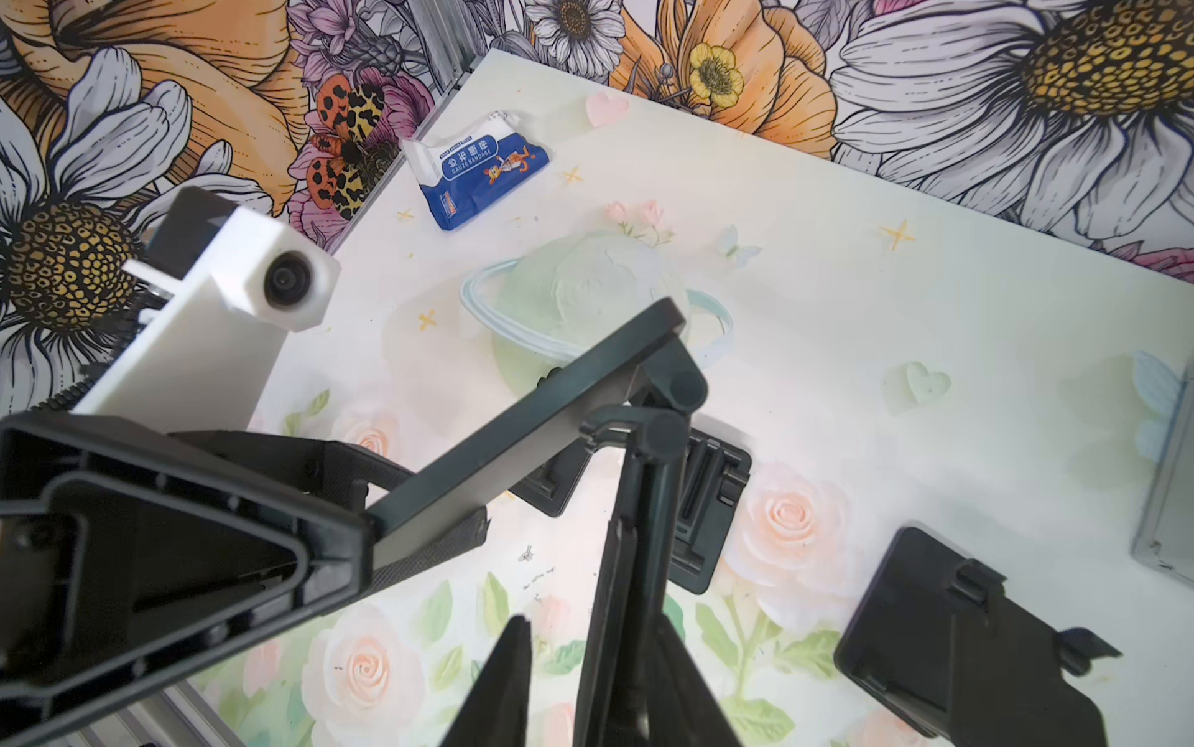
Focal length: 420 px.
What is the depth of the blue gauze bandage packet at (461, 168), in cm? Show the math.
Real span ≈ 12.3 cm
Edge pixels: (421, 188), (525, 138)
Apparent span = √((525 − 421)² + (188 − 138)²) = 115 px
Distance from the camera = focal length × real span / apparent span = 420 × 12.3 / 115 = 44.9 cm
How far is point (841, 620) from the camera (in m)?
0.312
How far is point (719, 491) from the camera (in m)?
0.334
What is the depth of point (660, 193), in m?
0.440
